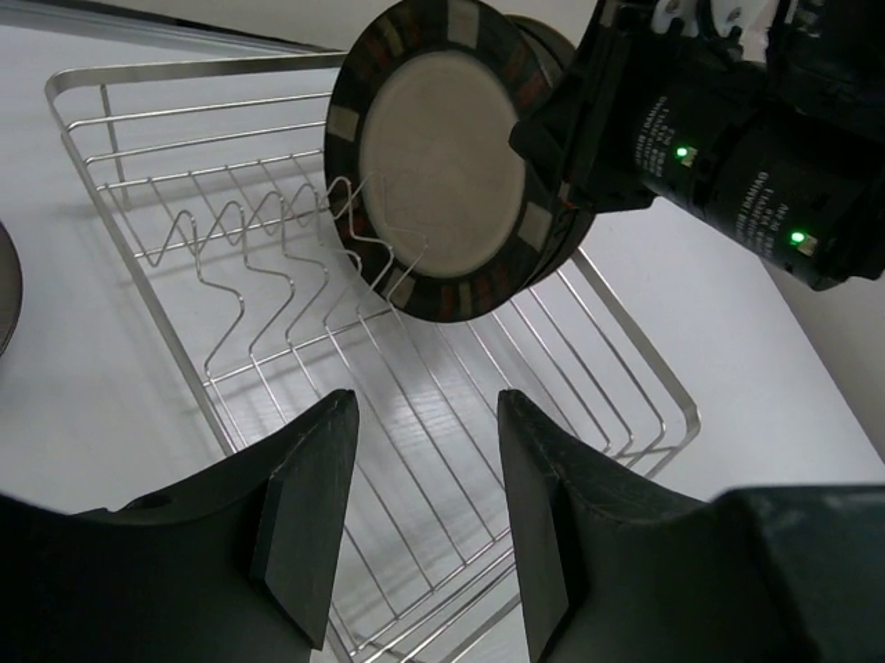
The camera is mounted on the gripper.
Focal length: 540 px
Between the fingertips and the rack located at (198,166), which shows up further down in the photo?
The fingertips are further down in the photo.
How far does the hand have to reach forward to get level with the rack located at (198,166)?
0.324 m in the pointing direction.
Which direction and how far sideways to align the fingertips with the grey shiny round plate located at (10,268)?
From here, 0.265 m left.
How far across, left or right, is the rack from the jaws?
0.206 m left to line up with the rack.
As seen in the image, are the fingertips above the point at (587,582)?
Yes.
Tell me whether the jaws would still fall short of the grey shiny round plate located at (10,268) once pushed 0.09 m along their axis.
Yes
